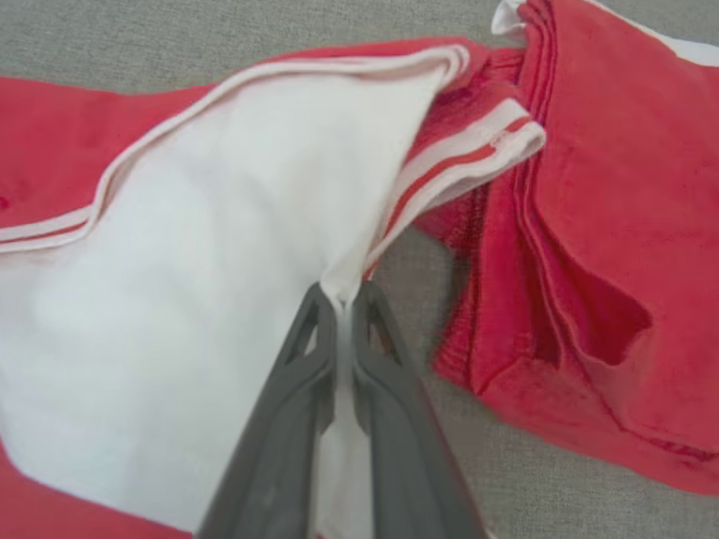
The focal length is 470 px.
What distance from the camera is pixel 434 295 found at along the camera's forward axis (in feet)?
0.57

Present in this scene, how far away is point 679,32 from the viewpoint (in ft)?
0.79

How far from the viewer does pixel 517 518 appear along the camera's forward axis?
0.16 metres

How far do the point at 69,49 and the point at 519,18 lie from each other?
0.17 m

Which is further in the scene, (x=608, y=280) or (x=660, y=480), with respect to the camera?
(x=660, y=480)

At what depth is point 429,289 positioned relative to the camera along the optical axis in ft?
0.57

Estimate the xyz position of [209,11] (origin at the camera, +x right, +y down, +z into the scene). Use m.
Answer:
(-0.064, -0.111, 0.195)

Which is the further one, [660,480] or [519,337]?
[660,480]

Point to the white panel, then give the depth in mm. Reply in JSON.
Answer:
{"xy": [179, 286], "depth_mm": 128}

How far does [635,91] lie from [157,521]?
20.1 centimetres

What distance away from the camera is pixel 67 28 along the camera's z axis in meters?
0.18

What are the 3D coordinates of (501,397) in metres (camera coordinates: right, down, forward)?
(0.041, 0.037, 0.138)

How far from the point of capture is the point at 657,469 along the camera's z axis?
0.16 metres

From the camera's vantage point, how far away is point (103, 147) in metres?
0.16

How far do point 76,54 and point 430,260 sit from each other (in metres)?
0.16

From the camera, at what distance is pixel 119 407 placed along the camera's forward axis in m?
0.13
